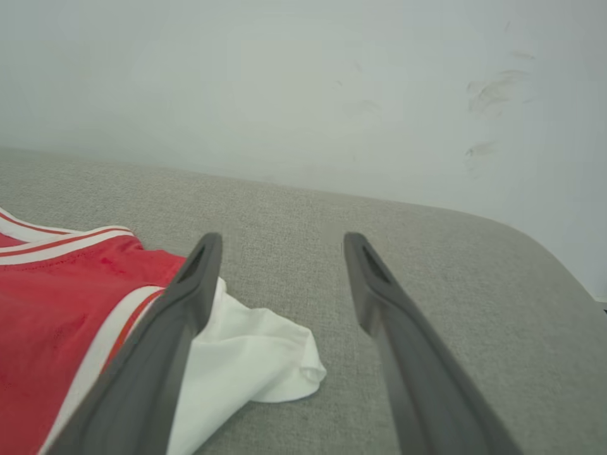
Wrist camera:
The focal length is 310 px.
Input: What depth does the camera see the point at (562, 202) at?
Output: 58.6 cm.
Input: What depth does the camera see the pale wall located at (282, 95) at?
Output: 49.2 cm.
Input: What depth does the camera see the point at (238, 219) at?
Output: 29.3 cm.
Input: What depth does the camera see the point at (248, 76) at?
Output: 47.5 cm.
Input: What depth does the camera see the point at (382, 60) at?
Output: 46.1 cm.
